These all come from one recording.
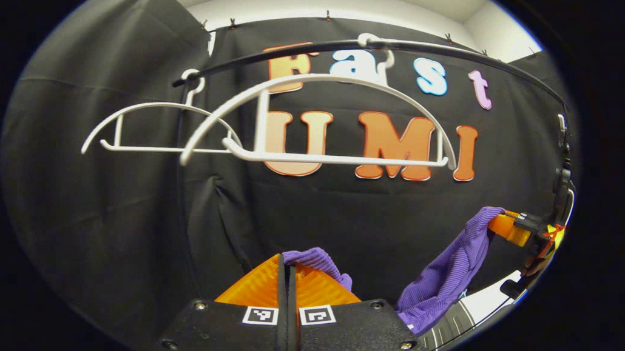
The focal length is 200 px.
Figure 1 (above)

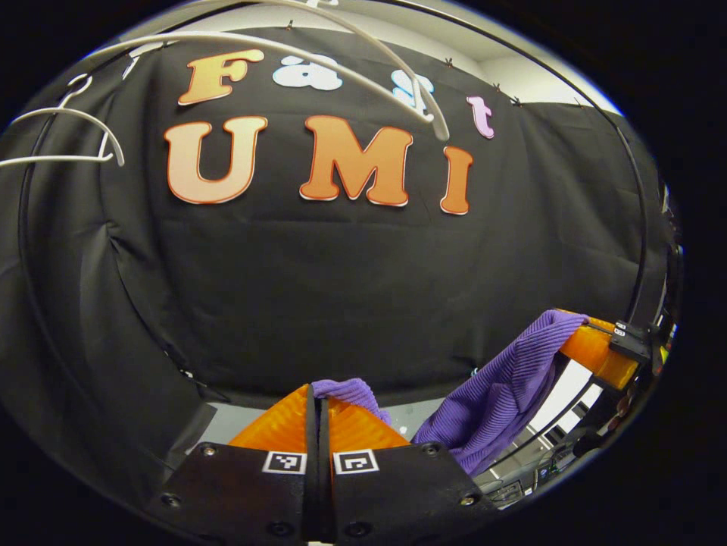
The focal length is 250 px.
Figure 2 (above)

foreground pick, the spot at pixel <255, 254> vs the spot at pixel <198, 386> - the spot at pixel <255, 254>
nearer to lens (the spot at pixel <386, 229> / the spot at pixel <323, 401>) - the spot at pixel <323, 401>
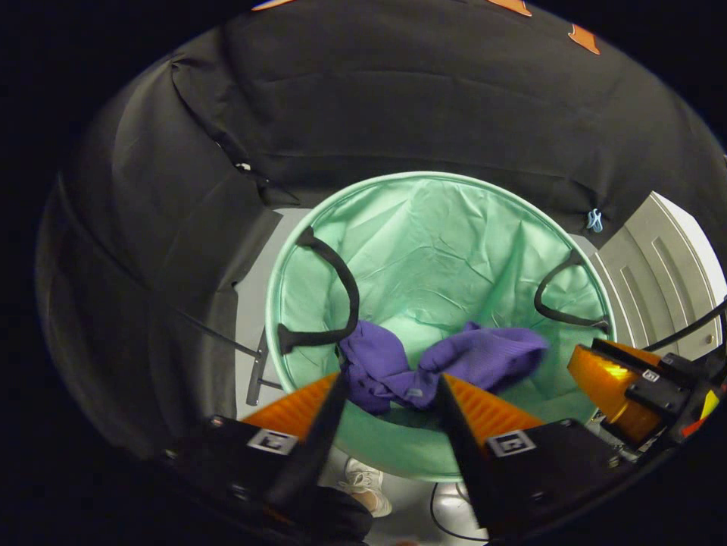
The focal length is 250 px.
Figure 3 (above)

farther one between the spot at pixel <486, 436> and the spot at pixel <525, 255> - the spot at pixel <525, 255>
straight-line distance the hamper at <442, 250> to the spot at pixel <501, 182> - 43.7 centimeters
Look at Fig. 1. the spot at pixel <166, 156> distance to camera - 52.9 centimeters
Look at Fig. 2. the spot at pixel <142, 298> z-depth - 53.7 centimeters
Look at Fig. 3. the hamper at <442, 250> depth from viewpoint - 43.2 centimeters
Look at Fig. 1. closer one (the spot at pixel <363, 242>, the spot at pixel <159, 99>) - the spot at pixel <159, 99>
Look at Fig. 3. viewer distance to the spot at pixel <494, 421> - 7.2 centimeters
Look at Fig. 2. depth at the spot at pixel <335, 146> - 61.6 centimeters
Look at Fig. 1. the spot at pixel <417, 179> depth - 73.5 centimeters
